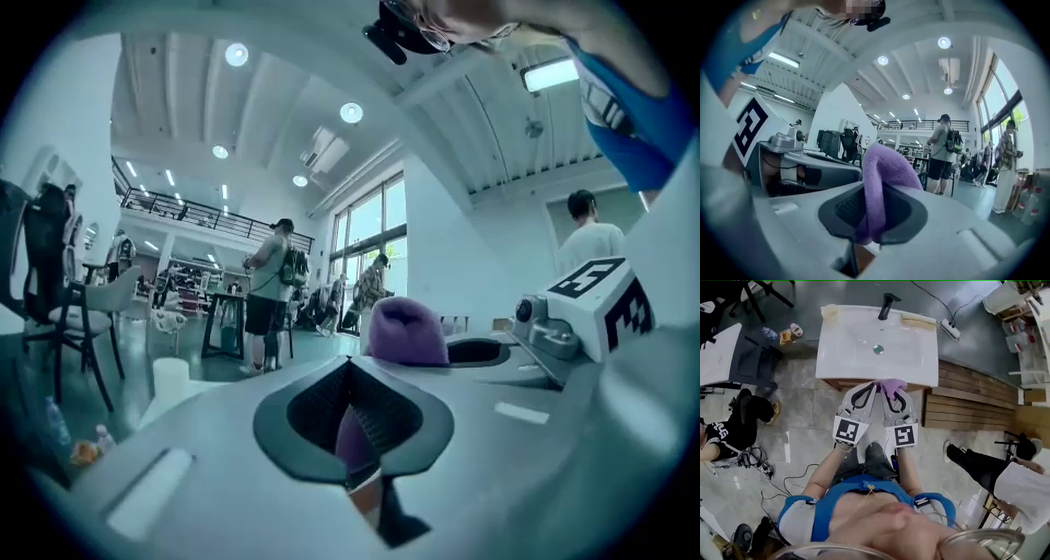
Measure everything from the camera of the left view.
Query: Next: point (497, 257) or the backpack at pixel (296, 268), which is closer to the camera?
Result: The backpack at pixel (296, 268).
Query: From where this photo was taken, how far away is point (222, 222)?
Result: Approx. 4.91 metres.
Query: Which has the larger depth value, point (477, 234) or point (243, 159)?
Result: Point (243, 159).
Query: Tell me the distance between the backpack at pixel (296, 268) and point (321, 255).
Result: Approx. 4.55 metres.
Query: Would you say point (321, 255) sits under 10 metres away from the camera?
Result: Yes.
